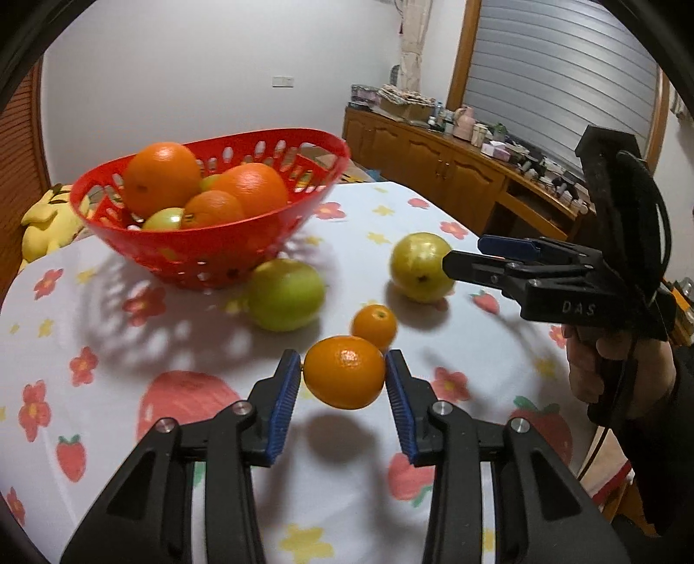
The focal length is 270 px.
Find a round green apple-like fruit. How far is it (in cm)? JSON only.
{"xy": [286, 294], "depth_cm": 15.7}
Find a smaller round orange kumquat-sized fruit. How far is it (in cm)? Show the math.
Pixel: (374, 320)
Endpoints: (356, 313), (395, 336)
Size in pixels = sqrt((395 - 356)^2 + (336 - 313)^2) = 45 px
Physical size: about 3.0 cm
Distance from the camera = focal length * physical size / size in pixels = 270 * 3.0 / 45 = 18.0 cm
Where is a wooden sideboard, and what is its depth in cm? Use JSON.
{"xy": [455, 173], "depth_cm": 130.9}
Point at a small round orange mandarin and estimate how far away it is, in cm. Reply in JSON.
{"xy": [345, 372], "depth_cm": 10.3}
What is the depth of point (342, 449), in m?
0.132
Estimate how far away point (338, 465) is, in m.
0.124
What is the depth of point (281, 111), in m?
1.710
